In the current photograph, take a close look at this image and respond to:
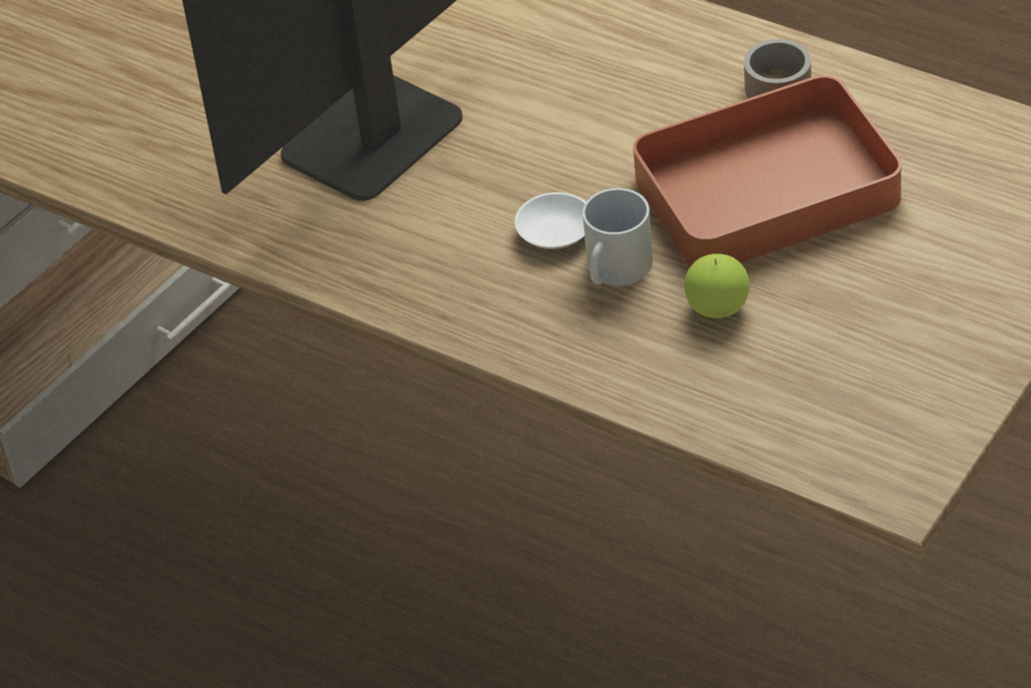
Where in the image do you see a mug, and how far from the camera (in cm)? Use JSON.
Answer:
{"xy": [617, 237], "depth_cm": 392.6}

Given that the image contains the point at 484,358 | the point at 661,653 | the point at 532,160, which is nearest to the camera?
the point at 484,358

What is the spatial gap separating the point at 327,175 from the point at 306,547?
2.967ft

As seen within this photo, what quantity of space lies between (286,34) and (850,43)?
6.214ft

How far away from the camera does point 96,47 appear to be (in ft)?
14.490

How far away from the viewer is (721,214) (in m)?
4.060

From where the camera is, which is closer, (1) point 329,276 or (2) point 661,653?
(1) point 329,276

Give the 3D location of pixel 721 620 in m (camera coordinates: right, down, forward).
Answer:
(0.315, 0.424, 4.708)

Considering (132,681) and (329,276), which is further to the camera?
(132,681)

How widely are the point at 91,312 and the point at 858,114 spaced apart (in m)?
1.680

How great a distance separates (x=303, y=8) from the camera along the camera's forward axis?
3.974m

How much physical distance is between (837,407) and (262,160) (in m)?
0.831

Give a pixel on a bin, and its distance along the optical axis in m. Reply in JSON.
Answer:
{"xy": [768, 172], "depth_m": 4.111}

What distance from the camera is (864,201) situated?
4.012 metres

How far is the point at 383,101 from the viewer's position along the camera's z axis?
416.0 centimetres

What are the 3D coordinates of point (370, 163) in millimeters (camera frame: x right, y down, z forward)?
(-196, -246, 4179)

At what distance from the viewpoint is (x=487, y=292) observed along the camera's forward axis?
4.000 meters

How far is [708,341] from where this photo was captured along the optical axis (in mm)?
3904

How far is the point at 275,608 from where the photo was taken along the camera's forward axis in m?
4.799
